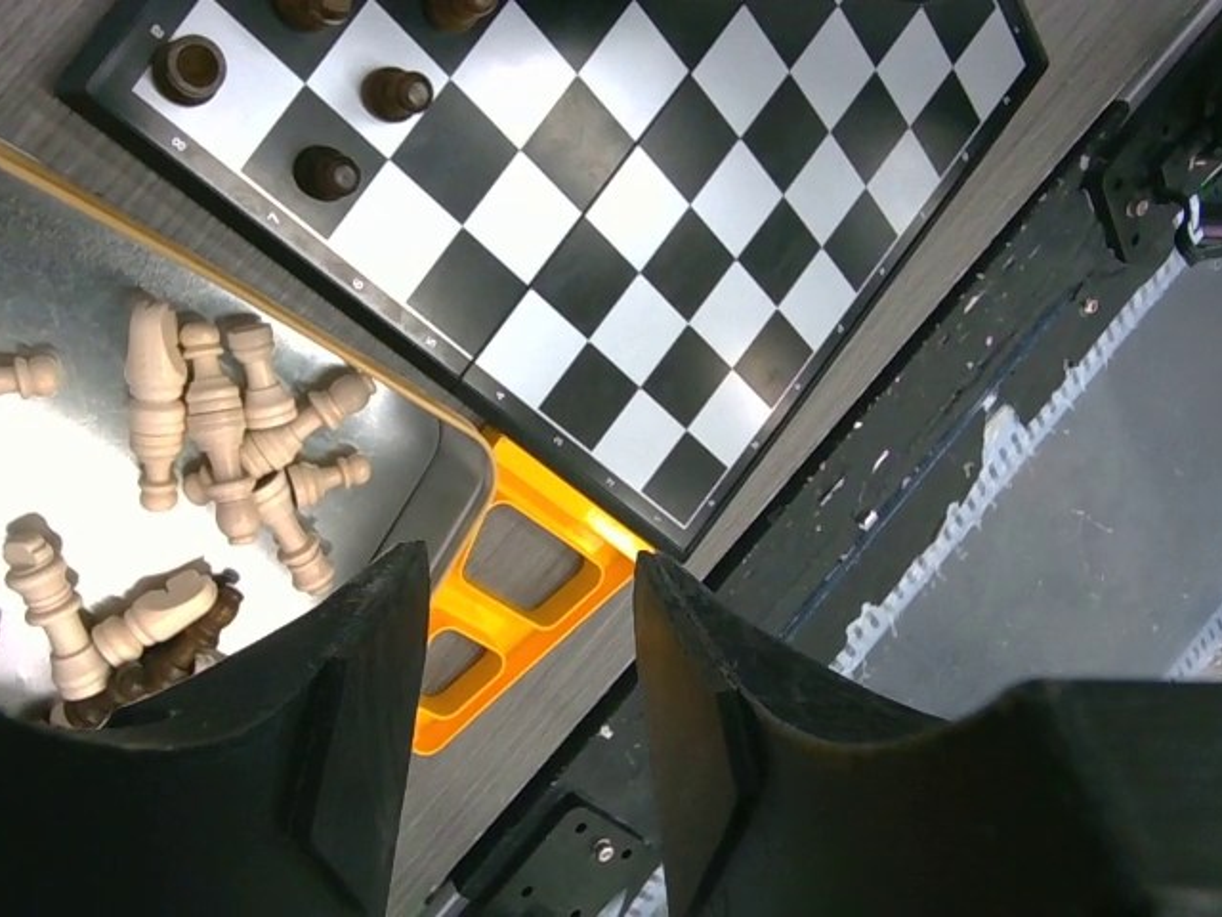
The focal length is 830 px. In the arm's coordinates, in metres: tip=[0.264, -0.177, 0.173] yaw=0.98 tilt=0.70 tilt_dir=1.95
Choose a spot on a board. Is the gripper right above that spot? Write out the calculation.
Board: at (623, 230)
Where the gripper would land: (343, 395)
Gap right in the image ≈ 0.104 m
Gap up in the image ≈ 0.051 m
Image right, in the arm's axes = (cos(yaw), sin(yaw)) = (cos(0.98), sin(0.98)) = (0.557, 0.830)
Image up, in the arm's axes = (-sin(yaw), cos(yaw)) = (-0.830, 0.557)
Move = gap right × image right + gap up × image up = 0.104 × (0.557, 0.830) + 0.051 × (-0.830, 0.557) = (0.016, 0.115) m
New position = tip + move = (0.264, -0.177) + (0.016, 0.115) = (0.280, -0.062) m
Distance to move = √(0.016² + 0.115²) = 0.116 m
Lined up (within 0.02 m)? 0.116 ≥ 0.02, so no
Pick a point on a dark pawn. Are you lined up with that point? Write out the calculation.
Dark pawn: at (398, 94)
Where the gripper would land: (343, 395)
Gap right in the image ≈ 0.016 m
Gap up in the image ≈ 0.090 m
Image right, in the arm's axes = (cos(yaw), sin(yaw)) = (cos(0.98), sin(0.98)) = (0.557, 0.830)
Image up, in the arm's axes = (-sin(yaw), cos(yaw)) = (-0.830, 0.557)
Move = gap right × image right + gap up × image up = 0.016 × (0.557, 0.830) + 0.090 × (-0.830, 0.557) = (-0.066, 0.063) m
New position = tip + move = (0.264, -0.177) + (-0.066, 0.063) = (0.198, -0.114) m
Distance to move = √((-0.066)² + 0.063²) = 0.091 m
Lined up (within 0.02 m)? 0.091 ≥ 0.02, so no
